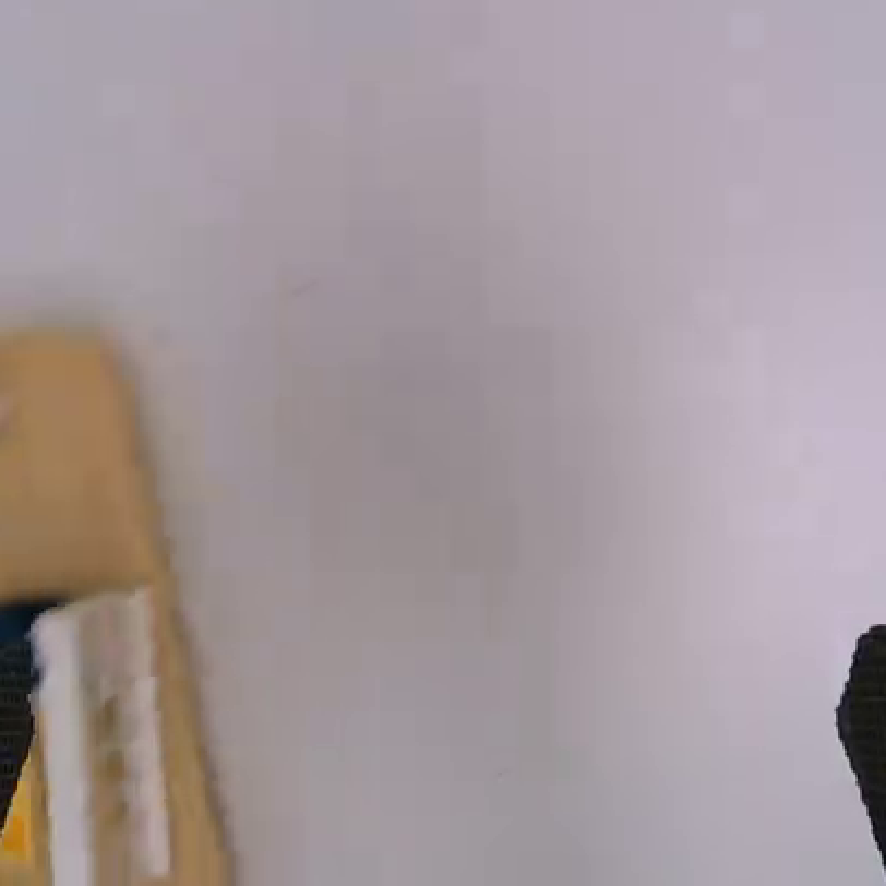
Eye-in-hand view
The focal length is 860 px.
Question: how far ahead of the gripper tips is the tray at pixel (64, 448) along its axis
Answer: 18.4 cm

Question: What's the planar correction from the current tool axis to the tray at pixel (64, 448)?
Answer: left: 12.9 cm / down: 8.2 cm

